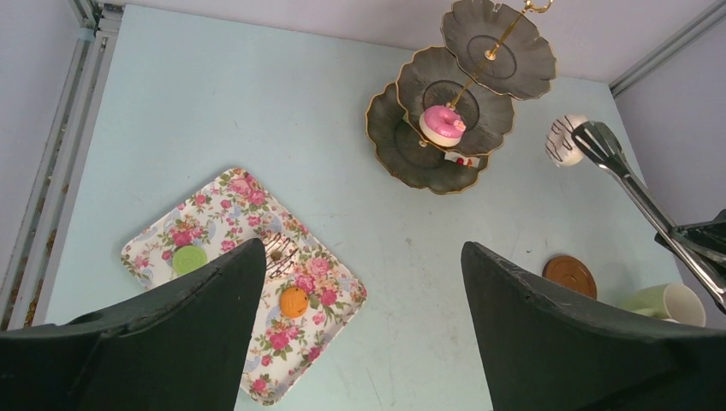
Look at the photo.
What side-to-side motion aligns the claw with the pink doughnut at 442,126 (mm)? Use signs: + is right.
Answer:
116
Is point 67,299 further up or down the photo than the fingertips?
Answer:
down
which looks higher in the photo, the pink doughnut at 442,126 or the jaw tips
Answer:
the pink doughnut at 442,126
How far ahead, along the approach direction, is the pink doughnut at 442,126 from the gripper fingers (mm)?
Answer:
349
